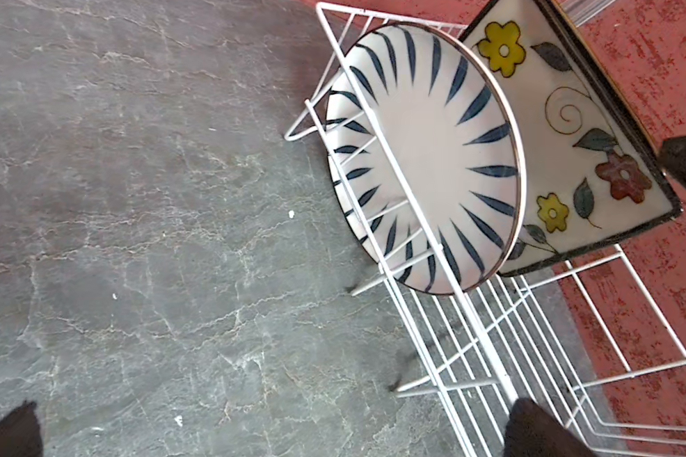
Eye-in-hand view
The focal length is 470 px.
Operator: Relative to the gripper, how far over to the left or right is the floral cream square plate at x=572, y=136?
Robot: 24.9 centimeters right.
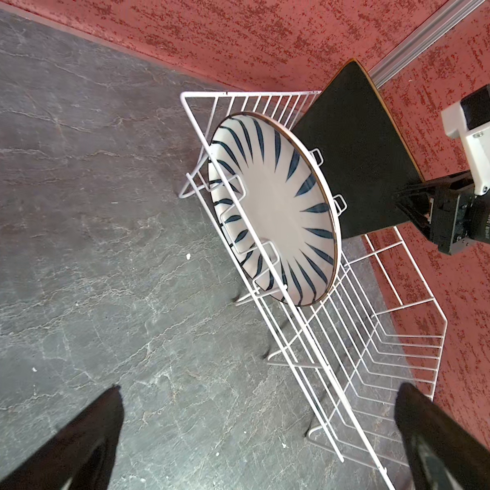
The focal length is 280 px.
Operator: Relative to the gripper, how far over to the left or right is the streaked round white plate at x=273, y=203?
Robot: 1.8 centimeters right.
